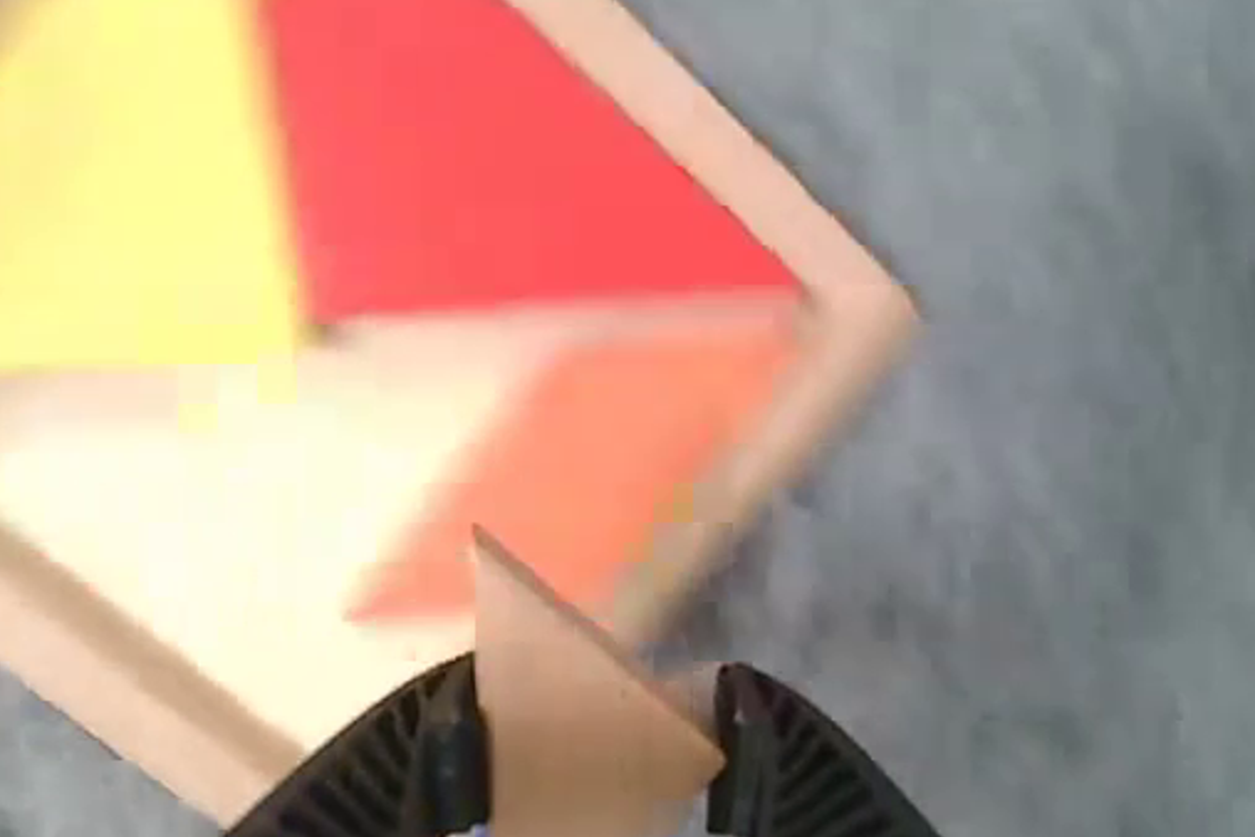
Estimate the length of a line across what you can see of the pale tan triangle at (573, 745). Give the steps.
True size ≈ 2.5 cm
Opposite edges: (487, 750), (715, 738)
Size in the image = √((715 - 487)² + (750 - 738)²) = 228 px
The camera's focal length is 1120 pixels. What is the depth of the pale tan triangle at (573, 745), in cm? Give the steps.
Distance from the camera = focal length × true size / size in the image = 1120 × 2.5 / 228 = 12.3 cm
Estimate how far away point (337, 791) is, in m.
0.102
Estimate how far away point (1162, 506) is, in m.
0.180
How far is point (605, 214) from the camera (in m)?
0.154
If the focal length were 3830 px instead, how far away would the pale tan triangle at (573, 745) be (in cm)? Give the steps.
Distance from the camera = focal length × true size / size in the image = 3830 × 2.5 / 228 = 42.0 cm
